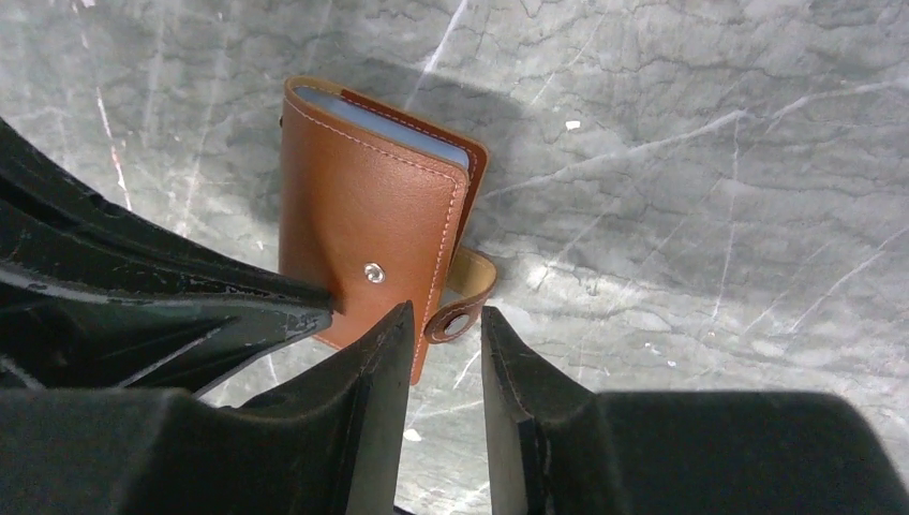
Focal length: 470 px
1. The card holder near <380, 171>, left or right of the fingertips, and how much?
0.8 inches to the left
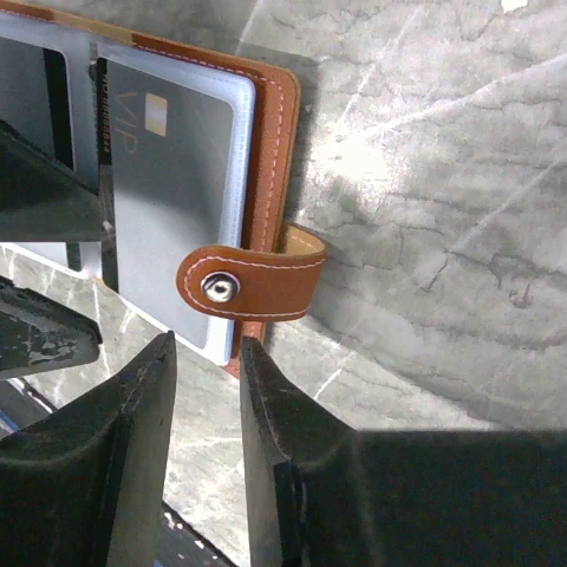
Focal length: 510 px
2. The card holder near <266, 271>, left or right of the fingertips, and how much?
0.6 inches to the right
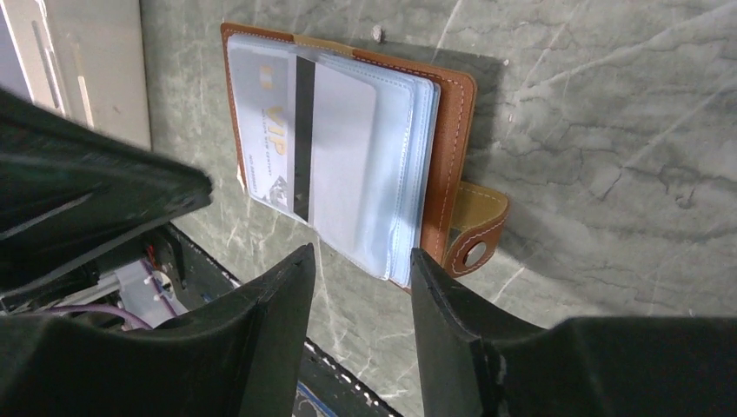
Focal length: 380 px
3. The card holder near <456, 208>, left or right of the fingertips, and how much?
1.5 inches to the right
